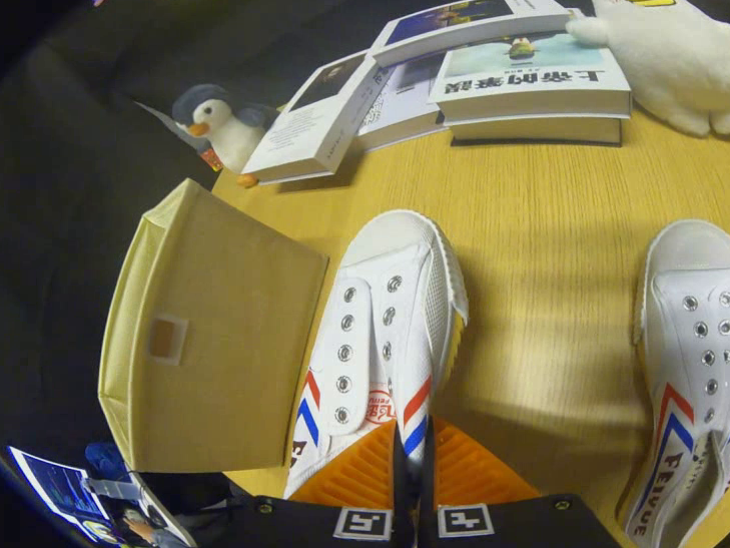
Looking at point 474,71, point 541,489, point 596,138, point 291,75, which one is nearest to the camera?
point 541,489

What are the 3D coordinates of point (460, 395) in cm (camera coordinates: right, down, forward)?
(6.8, 10.2, 21.9)

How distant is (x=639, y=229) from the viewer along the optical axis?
17.5cm

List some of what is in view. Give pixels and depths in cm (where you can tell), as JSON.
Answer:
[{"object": "box", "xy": [209, 338], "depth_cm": 24.0}, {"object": "white plush", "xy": [675, 52]}, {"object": "penguin", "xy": [214, 122], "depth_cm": 43.2}, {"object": "table", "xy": [545, 217], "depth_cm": 22.7}]

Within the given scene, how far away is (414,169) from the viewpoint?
0.334m

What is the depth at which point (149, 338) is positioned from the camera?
19.6cm

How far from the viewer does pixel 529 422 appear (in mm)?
181

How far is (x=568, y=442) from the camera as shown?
0.518 ft

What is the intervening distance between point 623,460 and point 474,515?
168 millimetres

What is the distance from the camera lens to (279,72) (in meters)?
0.646

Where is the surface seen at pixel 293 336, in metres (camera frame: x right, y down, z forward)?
(-0.072, 0.069, 0.317)

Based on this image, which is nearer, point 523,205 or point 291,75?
point 523,205

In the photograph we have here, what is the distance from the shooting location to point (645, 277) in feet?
0.463

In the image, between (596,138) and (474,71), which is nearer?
(596,138)

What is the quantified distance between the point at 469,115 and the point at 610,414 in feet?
0.957

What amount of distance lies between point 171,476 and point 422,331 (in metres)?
1.264

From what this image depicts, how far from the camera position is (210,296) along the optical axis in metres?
0.243

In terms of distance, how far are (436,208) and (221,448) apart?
1.051ft
